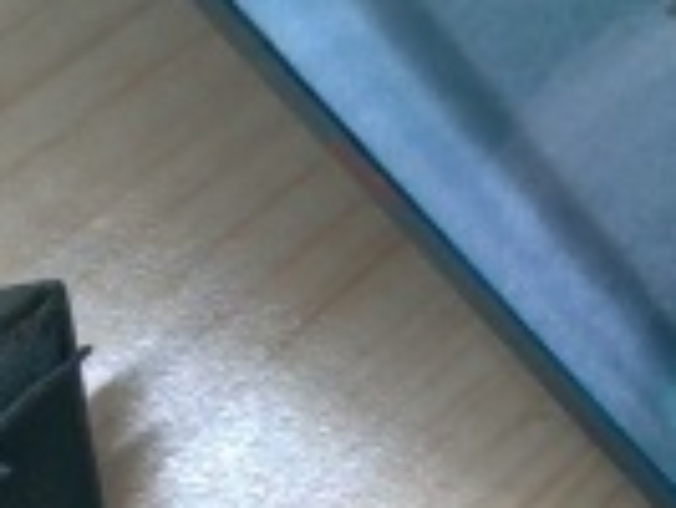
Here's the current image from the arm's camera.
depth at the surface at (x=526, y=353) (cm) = 9.5
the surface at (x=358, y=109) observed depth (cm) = 9.3
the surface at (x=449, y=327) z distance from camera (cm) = 10.5
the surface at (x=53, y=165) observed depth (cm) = 11.4
